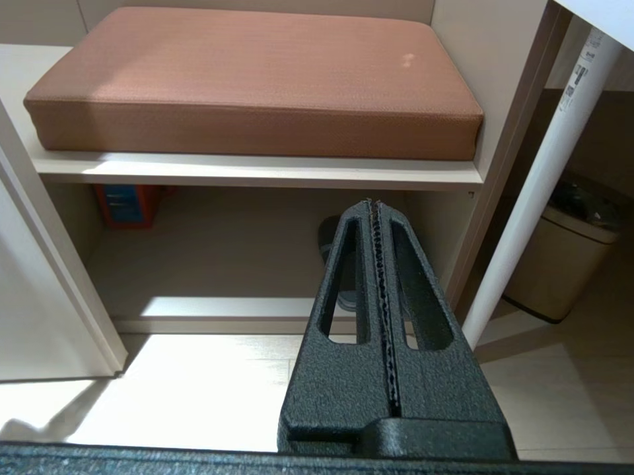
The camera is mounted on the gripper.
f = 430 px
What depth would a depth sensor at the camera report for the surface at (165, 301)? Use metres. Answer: Roughly 0.92 m.
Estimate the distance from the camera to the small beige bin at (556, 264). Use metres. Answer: Roughly 0.88 m.
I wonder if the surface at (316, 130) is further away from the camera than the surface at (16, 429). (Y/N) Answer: N.
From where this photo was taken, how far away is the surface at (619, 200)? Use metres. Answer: Roughly 0.80 m.
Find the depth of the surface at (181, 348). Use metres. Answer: Roughly 0.90 m.
